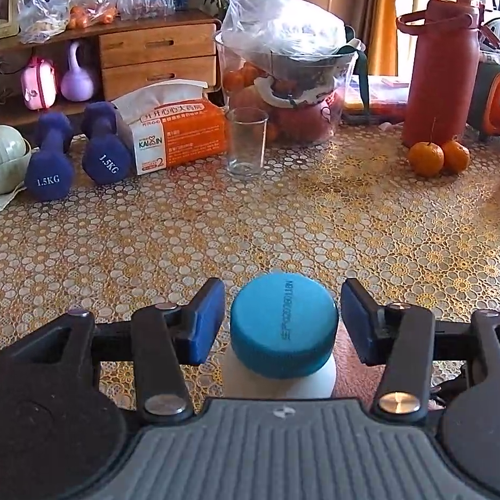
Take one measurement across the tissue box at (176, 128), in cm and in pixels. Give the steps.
Physical span: about 8.0 cm
Edge pixels: (170, 103), (185, 162)
Span in pixels = sqrt((185 - 170)^2 + (162 - 103)^2) = 61 px
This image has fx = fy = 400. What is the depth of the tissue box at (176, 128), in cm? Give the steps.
Distance from the camera = focal length * physical span / span in pixels = 400 * 8.0 / 61 = 52.5 cm
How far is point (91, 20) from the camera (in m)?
1.424
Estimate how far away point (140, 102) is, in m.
0.485
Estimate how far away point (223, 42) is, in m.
0.515
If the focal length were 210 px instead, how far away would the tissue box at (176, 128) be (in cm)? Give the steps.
Distance from the camera = focal length * physical span / span in pixels = 210 * 8.0 / 61 = 27.5 cm
